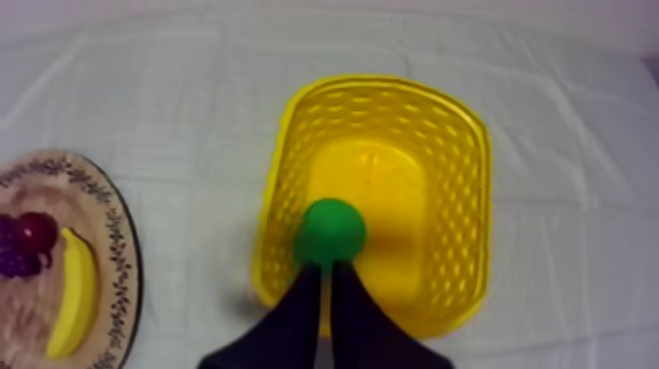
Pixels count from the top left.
(1) What's the depth to pixel <294, 150>?
Solution: I'd estimate 33.6cm.
(2) What's the z-distance of pixel <634, 108> from the camera?
Solution: 47.7cm or so.
(3) Say how far pixel <294, 150> is from pixel <634, 108>.
Solution: About 54.9cm.
(4) Pixel <154, 315> vs pixel <334, 36>, which is nearer the lens?
Solution: Pixel <154, 315> is nearer the lens.
